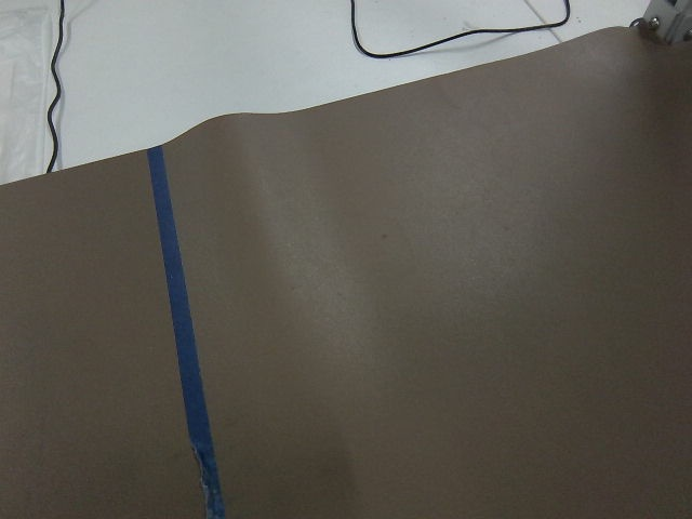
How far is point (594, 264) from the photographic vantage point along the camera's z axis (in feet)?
0.915

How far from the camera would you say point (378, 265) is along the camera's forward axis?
283 mm

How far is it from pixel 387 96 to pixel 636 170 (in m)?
0.167

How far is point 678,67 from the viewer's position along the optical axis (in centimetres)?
35.7

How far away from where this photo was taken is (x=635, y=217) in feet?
0.964

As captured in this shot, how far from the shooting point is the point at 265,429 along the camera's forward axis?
0.785 ft

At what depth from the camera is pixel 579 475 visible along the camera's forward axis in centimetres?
22.3

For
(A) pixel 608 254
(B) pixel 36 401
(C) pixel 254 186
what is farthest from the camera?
(C) pixel 254 186

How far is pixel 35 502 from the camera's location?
0.226 metres

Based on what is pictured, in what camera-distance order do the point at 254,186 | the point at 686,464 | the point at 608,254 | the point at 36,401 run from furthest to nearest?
the point at 254,186, the point at 608,254, the point at 36,401, the point at 686,464

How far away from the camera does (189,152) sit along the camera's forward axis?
1.089 ft

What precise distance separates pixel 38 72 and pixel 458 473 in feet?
1.897

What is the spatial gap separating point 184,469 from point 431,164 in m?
0.222

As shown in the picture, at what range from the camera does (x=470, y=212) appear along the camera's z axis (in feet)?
0.984

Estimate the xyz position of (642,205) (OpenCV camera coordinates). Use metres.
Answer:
(0.176, -0.034, 0.298)

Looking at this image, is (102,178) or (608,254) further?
(102,178)

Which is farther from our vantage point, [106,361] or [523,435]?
[106,361]

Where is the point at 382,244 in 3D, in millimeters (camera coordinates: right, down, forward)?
(21, -10, 290)

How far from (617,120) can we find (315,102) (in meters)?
0.281

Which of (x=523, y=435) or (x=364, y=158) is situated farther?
(x=364, y=158)

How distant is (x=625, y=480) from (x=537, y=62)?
282mm

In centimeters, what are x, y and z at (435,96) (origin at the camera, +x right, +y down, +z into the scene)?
(6.2, -11.6, 35.1)

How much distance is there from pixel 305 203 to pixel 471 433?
0.160 m
